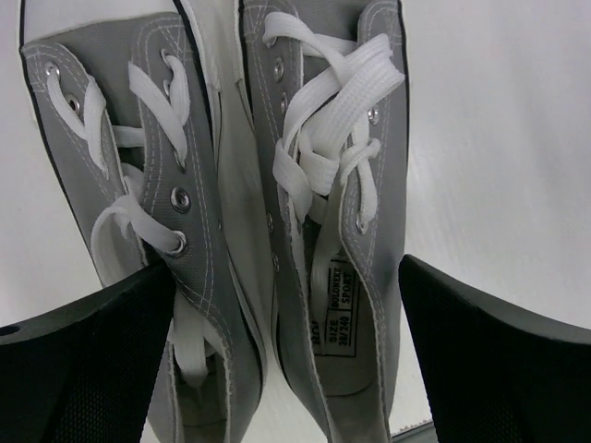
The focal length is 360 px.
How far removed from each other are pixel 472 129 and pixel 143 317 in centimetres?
19.7

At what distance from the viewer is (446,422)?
107 millimetres

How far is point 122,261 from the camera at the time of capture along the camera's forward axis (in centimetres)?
13.6

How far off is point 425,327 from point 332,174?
0.06 m

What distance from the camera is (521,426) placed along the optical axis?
0.07 m

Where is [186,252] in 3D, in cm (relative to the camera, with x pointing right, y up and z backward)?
(-3.8, -1.0, -12.7)

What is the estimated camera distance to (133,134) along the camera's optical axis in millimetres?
148

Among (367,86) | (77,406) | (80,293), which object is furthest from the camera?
(80,293)

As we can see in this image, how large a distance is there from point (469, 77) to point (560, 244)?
0.371ft

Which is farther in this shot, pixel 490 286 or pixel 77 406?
pixel 490 286

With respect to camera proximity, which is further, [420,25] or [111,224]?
[420,25]

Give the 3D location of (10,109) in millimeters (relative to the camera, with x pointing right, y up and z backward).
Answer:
(-151, 60, -190)

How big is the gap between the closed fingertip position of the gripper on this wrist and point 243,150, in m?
0.08

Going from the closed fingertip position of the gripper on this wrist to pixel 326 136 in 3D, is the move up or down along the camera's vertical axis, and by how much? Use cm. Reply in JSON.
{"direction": "up", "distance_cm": 4.9}

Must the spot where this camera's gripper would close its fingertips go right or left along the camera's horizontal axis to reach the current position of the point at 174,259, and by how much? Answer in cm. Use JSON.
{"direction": "left", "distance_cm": 3.9}

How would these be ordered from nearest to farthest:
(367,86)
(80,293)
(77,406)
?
(77,406), (367,86), (80,293)

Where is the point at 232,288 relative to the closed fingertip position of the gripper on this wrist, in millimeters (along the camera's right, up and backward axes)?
(-23, -9, -2)

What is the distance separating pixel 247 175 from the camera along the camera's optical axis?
7.83 inches

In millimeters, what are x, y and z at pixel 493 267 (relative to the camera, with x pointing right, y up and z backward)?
(116, -26, -211)

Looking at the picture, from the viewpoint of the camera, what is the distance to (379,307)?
0.13 m

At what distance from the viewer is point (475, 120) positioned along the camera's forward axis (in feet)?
0.69

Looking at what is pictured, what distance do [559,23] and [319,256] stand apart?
0.21 m

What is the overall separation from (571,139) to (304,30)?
0.18m

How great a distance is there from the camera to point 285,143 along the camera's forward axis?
127 mm

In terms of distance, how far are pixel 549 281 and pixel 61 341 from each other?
244 mm

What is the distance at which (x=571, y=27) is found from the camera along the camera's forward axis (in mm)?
212

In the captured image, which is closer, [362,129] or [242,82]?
[362,129]
